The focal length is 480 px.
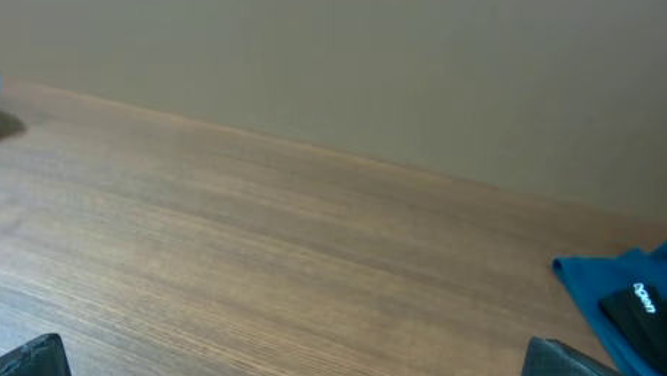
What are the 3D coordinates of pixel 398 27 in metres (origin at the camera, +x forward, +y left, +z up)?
(0.557, -0.075, 0.188)

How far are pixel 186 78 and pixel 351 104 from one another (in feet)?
0.782

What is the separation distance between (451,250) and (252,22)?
1.212ft

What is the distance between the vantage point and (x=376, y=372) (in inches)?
13.00

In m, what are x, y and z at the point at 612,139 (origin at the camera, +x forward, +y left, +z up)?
(0.557, -0.317, 0.055)

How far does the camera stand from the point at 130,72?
0.675 metres

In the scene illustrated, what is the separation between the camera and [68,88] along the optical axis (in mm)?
715

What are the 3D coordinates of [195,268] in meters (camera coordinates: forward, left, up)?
(0.397, 0.117, -0.068)

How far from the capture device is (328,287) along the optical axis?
1.317 ft

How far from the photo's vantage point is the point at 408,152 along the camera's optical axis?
2.050 feet

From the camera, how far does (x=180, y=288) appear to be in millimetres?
372

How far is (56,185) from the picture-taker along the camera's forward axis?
477mm

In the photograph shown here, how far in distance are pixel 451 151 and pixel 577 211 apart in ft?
0.539

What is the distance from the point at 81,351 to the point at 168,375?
6.3 centimetres

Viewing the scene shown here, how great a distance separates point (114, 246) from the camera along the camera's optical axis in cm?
40.4

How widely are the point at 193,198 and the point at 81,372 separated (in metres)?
0.227

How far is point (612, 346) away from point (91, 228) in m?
0.450

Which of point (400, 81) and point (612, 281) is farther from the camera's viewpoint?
point (400, 81)

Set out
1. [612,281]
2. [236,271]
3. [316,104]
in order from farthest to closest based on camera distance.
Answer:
[316,104] > [612,281] > [236,271]

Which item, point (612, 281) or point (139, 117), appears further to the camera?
point (139, 117)

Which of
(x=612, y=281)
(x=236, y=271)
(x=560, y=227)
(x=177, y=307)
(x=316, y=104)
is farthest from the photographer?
(x=316, y=104)

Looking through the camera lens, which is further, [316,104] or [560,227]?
[316,104]

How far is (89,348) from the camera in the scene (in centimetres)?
30.9
